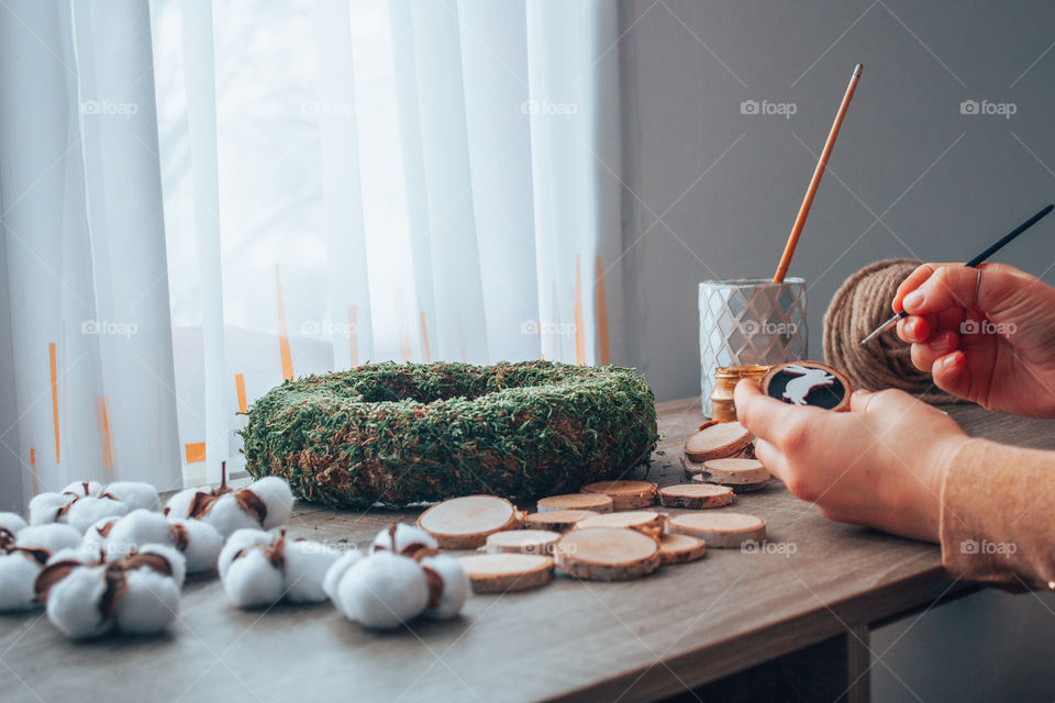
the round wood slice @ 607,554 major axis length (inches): 2
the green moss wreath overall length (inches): 9
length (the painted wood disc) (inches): 2
